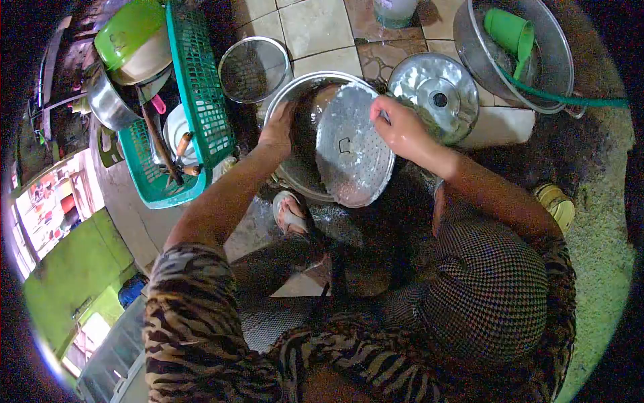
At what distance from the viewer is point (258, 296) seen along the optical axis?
0.487 metres

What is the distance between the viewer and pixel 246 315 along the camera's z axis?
43.6 cm

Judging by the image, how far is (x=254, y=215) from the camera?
0.697 m

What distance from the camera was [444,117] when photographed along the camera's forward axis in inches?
17.72

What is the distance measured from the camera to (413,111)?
28.4 cm

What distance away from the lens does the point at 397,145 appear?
12.07 inches

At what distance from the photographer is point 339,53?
0.480 meters

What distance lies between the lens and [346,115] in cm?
43.3

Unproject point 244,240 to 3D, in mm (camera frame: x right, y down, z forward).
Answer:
(-327, 172, 764)

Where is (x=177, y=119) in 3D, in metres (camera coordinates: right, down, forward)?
(-0.398, -0.205, 0.416)

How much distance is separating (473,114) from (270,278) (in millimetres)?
709

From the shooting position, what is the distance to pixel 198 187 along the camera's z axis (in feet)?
1.313

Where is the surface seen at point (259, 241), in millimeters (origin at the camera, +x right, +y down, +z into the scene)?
(-254, 168, 742)
